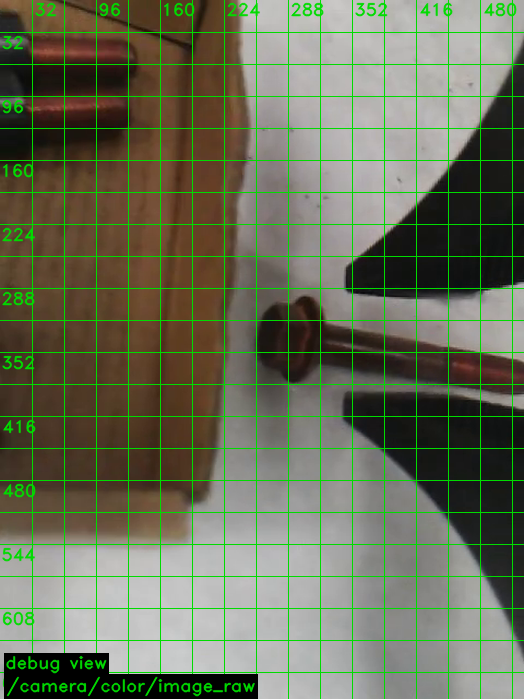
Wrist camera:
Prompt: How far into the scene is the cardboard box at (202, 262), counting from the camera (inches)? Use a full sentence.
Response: Seen from the camera, the cardboard box at (202, 262) lies at a depth of 4.2 inches.

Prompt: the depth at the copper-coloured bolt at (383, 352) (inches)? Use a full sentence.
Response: The copper-coloured bolt at (383, 352) has a depth from the camera of 5.3 inches.

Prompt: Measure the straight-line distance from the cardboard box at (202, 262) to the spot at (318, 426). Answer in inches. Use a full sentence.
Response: In the real scene, the cardboard box at (202, 262) and the spot at (318, 426) are separated by 2.0 inches, point to point.

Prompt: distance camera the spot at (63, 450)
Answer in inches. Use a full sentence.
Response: Seen from the camera, the spot at (63, 450) lies at a depth of 4.3 inches.

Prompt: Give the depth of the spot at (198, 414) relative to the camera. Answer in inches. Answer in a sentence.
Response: The distance from the camera to the spot at (198, 414) comes out to 3.4 inches.

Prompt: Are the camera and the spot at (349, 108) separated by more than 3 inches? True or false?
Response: true

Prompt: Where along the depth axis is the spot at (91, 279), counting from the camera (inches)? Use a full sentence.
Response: The range from the camera to the spot at (91, 279) is 4.9 inches.

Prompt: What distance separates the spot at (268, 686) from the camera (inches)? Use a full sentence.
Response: The spot at (268, 686) has a depth from the camera of 4.1 inches.

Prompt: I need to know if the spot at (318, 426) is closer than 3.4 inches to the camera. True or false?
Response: false

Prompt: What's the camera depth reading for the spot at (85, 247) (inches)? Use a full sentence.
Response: The distance between the lens and the spot at (85, 247) is 5.0 inches.

